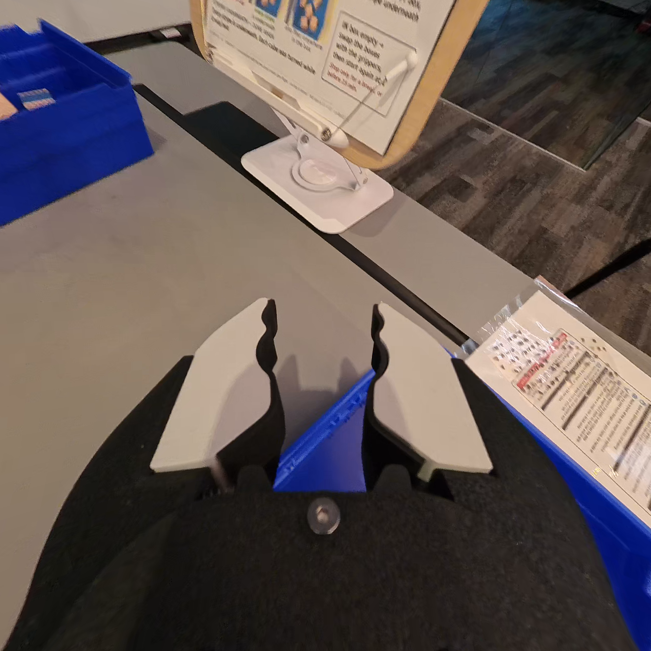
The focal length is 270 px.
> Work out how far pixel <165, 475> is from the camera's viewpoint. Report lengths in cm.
~5.8 cm
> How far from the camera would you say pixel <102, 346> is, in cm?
~29.5 cm
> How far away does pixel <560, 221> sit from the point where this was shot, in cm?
~162.5 cm
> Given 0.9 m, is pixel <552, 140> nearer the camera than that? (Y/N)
N
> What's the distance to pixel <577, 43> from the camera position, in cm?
~324.5 cm
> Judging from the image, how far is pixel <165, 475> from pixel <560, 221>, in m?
~2.221 m
